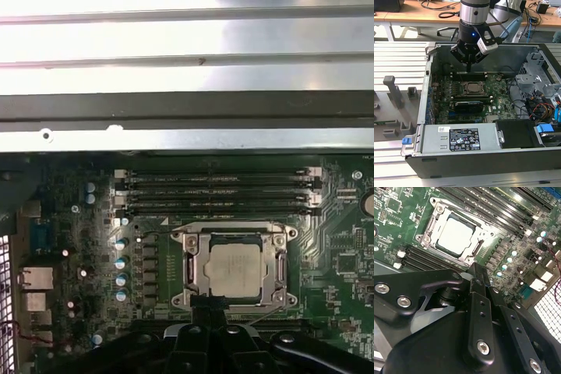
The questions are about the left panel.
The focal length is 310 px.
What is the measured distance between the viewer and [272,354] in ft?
0.355

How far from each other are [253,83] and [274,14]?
6.4 cm

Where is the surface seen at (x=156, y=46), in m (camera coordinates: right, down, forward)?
(-0.027, -0.125, 0.274)

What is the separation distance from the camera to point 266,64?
0.272m

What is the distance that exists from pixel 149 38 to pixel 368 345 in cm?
32.5

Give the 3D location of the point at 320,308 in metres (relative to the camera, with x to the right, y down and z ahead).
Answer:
(0.112, 0.101, 0.253)

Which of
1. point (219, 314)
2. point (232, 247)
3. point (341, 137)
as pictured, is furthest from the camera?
point (232, 247)

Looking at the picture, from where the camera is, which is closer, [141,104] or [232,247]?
[141,104]

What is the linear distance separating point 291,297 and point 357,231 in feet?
0.251

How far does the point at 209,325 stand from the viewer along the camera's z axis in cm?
12.4

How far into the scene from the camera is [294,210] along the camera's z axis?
0.817ft

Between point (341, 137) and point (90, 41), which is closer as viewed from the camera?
point (341, 137)

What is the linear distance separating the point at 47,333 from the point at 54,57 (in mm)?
233

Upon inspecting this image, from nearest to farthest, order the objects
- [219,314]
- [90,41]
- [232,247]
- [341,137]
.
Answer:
[341,137] → [219,314] → [232,247] → [90,41]

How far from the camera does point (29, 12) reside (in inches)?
10.69

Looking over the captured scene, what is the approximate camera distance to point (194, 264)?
0.249 meters

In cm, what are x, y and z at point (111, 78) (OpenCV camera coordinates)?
(-6.7, -9.7, 27.6)

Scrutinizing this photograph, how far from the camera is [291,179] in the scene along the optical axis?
0.813 feet

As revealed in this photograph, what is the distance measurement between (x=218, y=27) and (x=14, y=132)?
0.226 metres

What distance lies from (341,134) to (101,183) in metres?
0.198

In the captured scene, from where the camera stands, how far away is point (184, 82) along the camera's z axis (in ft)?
0.905

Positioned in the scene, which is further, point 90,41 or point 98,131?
point 90,41

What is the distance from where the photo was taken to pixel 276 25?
0.271 m
